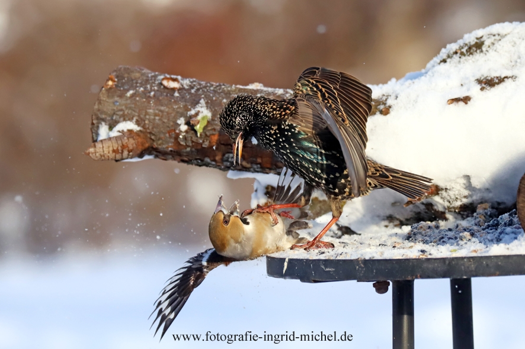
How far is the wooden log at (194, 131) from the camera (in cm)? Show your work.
Edge pixels: (91, 136), (280, 161)
True size ≈ 14.9 cm
Apparent size = sqrt((280 - 91)^2 + (161 - 136)^2) = 191 px
Focal length ≈ 7160 px
Distance = focal length * true size / apparent size = 7160 * 14.9 / 191 = 558.6 cm
